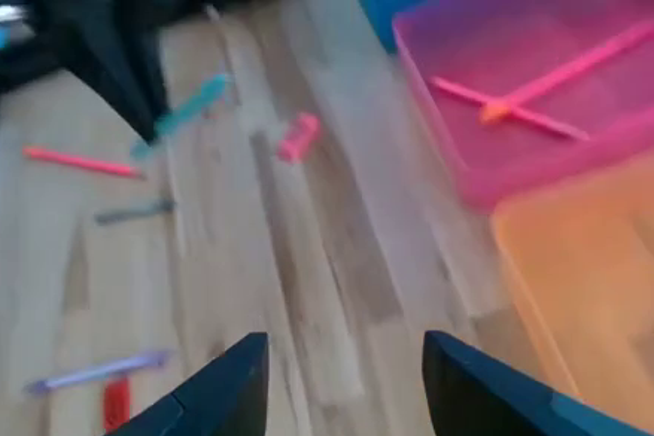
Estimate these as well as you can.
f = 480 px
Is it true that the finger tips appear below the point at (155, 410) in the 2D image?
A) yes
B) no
B

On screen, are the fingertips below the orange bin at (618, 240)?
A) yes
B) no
A

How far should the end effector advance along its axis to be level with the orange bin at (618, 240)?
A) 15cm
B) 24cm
B

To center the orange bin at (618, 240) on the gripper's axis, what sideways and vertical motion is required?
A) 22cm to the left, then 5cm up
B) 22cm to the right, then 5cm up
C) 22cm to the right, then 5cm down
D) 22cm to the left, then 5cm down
C

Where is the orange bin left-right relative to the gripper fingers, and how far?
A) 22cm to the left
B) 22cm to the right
B

